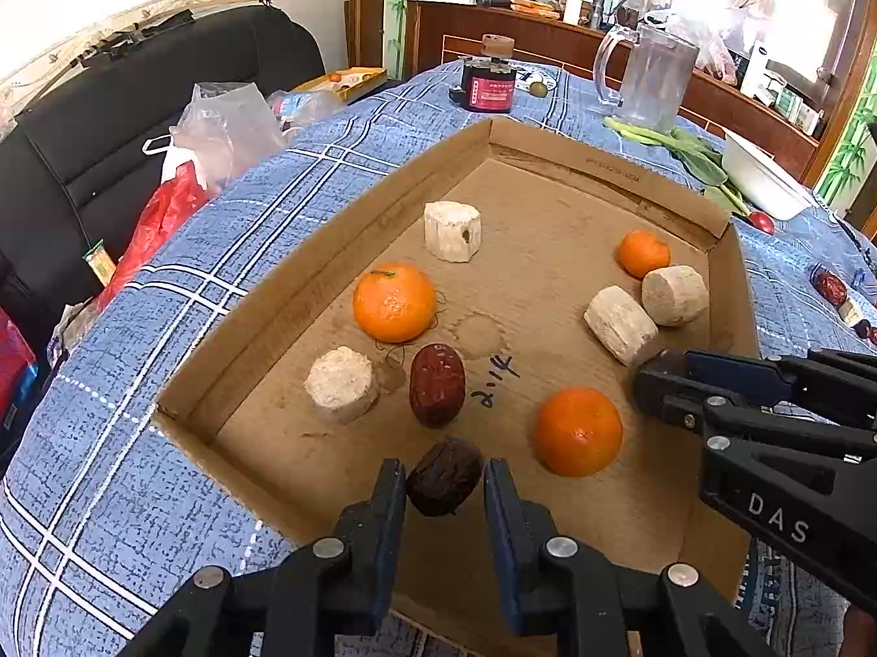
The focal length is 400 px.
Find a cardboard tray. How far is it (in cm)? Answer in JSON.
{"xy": [557, 201], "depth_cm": 26.2}
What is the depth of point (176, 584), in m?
0.10
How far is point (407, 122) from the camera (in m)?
0.31
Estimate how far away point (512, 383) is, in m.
0.17
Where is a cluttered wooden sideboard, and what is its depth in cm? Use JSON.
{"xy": [441, 30], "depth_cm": 88.6}
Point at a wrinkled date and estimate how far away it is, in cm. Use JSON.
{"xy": [438, 375], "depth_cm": 14.8}
